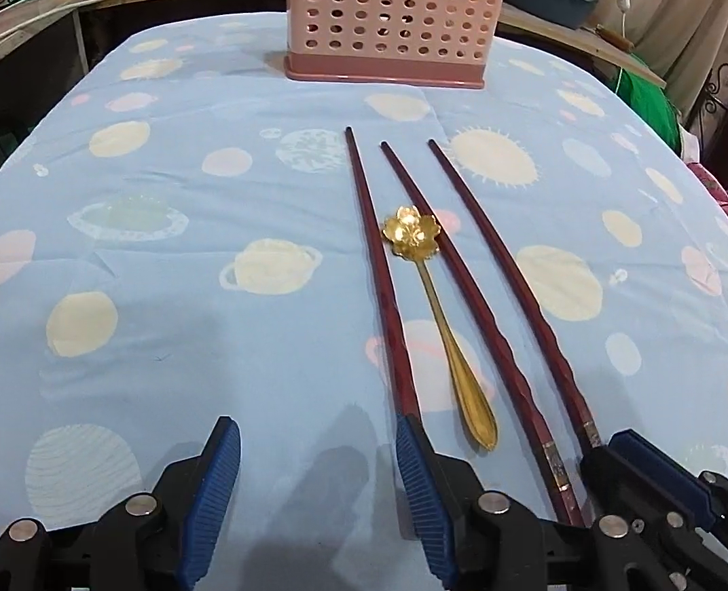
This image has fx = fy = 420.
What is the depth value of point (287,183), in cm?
The depth is 21.8cm.

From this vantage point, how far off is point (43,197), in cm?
19.1cm from the camera.

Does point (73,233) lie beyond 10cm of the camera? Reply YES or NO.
YES.

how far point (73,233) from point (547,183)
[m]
Looks like 0.290m.

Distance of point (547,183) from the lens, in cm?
25.8cm or so.

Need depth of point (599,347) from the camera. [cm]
Roughly 18.0cm from the viewpoint.

